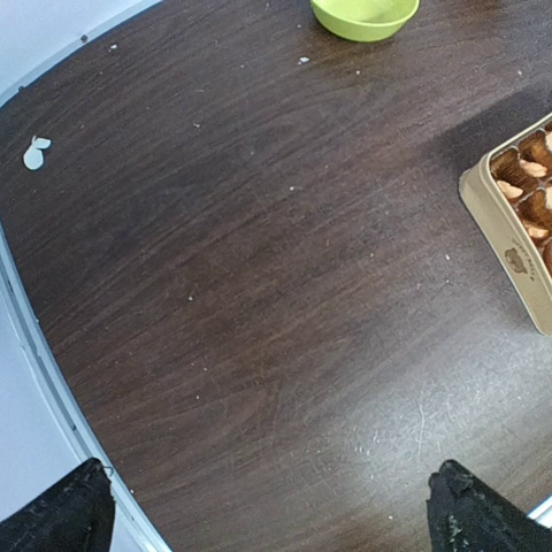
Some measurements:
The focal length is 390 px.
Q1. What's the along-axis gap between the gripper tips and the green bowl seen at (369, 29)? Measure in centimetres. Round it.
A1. Depth-wise, along the approach, the green bowl seen at (369, 29) lies in front of the fingers by 31 centimetres.

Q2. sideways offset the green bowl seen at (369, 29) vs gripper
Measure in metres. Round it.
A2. The side-to-side move that centers the gripper on the green bowl seen at (369, 29) is 0.09 metres to the right.

